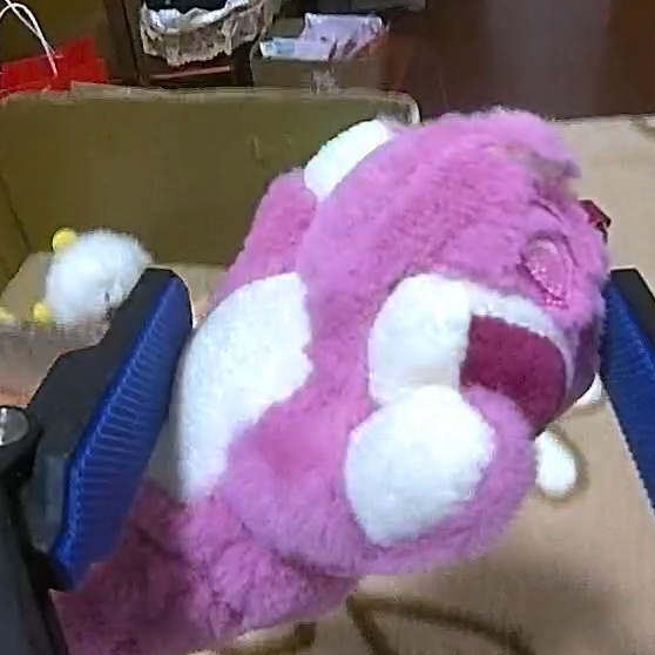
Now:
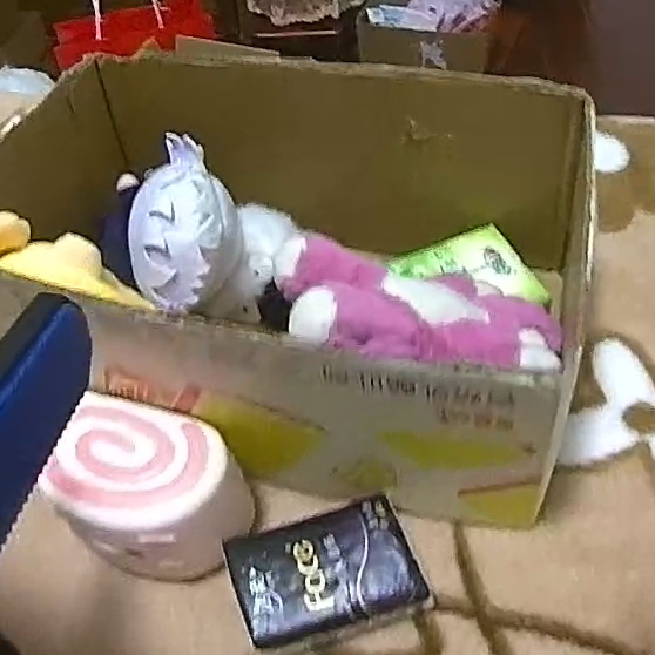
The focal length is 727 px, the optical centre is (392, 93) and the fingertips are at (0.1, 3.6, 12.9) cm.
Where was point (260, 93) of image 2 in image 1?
[125, 124]
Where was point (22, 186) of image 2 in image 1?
out of view
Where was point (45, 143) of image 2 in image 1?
out of view
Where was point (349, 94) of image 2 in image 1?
[212, 120]
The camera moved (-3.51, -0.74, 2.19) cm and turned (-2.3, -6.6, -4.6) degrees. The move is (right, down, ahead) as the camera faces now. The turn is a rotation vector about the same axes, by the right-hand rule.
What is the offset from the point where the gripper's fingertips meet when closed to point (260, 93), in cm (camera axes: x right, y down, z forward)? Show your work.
Same point in image 1: (125, 124)
Lens distortion: too large to triangulate
Depth ≈ 33.0 cm
Right of the camera = (x − centre x) × depth ÷ focal length = (260 − 392) × 33.0 ÷ 727 = -6.0 cm
Down from the camera = (y − centre y) × depth ÷ focal length = (93 − 93) × 33.0 ÷ 727 = 0.0 cm
From the fingertips = (right, down, depth) − fingertips = (-6.0, 0.0, 33.0) − (0.1, 3.6, 12.9) = (-6.1, -3.6, 20.1) cm
Between the fingers? no
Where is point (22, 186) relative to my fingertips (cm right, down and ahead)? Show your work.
Same point in image 1: out of view, so can't triangulate
Depth ≈ 29.5 cm
Right of the camera ≈ -16.7 cm
Down from the camera ≈ 4.2 cm
From the fingertips = (right, down, depth) − fingertips = (-16.7, 4.2, 29.5) − (0.1, 3.6, 12.9) = (-16.8, 0.6, 16.6) cm
Between the fingers? no
